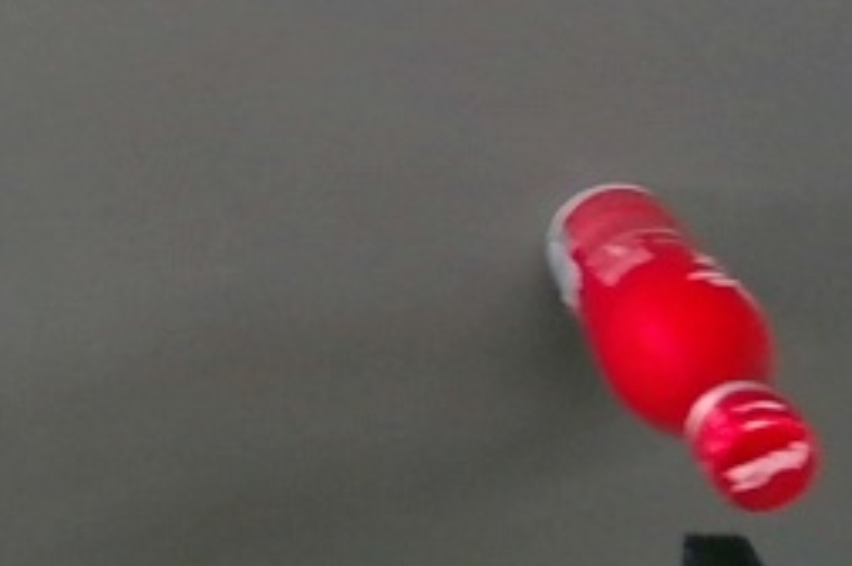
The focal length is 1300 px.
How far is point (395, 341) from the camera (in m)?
0.510
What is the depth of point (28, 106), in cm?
48.6
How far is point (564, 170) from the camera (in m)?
0.500
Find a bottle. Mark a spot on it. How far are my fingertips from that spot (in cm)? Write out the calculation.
Where the fingertips would meet: at (284, 559), depth ≈ 15.5 cm
Bottle: at (675, 328), depth ≈ 37.9 cm
Forward = object depth - fingertip depth = 37.9 - 15.5 = 22.4 cm
Right of the fingertips ≈ 10.0 cm
Down from the fingertips ≈ 1.0 cm
Straight-line distance = sqrt(forward^2 + right^2 + down^2) = sqrt(22.4^2 + 10.0^2 + 1.0^2) = 24.6 cm
